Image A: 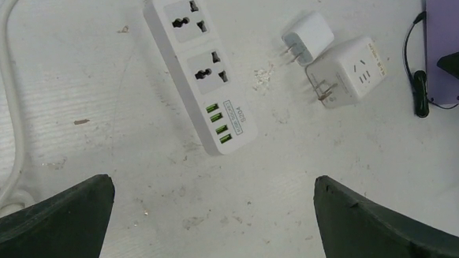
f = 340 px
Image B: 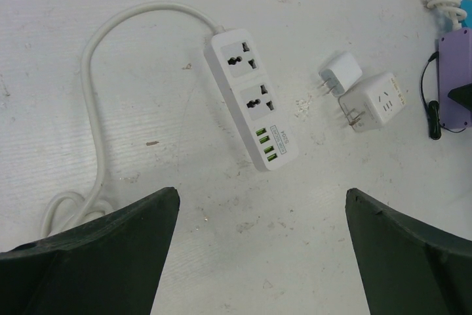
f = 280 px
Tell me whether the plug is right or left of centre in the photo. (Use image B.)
right
